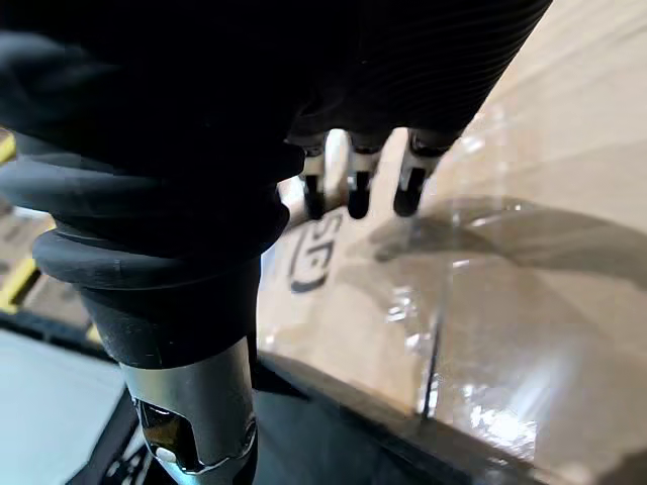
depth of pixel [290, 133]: 9.7 cm
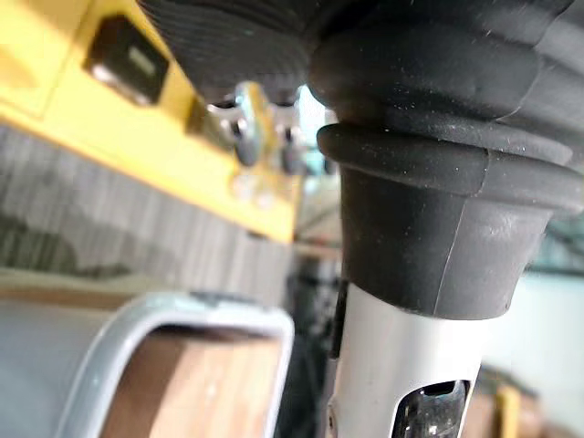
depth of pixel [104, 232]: 67.2 cm
